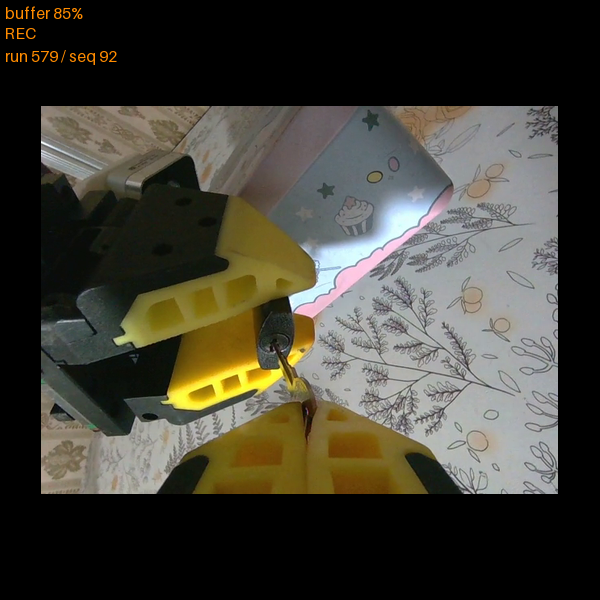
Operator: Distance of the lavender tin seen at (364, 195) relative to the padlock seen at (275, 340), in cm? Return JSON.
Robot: {"answer_cm": 7.0}
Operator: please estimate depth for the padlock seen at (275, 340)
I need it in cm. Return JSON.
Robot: {"answer_cm": 11.3}
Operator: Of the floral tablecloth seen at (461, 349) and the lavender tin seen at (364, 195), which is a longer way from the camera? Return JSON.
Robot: {"answer": "floral tablecloth"}
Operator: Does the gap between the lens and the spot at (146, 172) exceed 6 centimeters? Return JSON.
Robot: {"answer": true}
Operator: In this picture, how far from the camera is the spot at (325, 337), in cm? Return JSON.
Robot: {"answer_cm": 22.5}
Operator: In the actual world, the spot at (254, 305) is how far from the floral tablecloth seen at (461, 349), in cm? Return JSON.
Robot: {"answer_cm": 11.2}
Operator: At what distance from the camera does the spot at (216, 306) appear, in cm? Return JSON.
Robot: {"answer_cm": 9.9}
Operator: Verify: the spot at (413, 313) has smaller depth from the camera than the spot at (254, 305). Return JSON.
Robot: {"answer": false}
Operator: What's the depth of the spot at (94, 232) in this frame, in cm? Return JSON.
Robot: {"answer_cm": 10.4}
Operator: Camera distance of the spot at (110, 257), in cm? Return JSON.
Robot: {"answer_cm": 8.7}
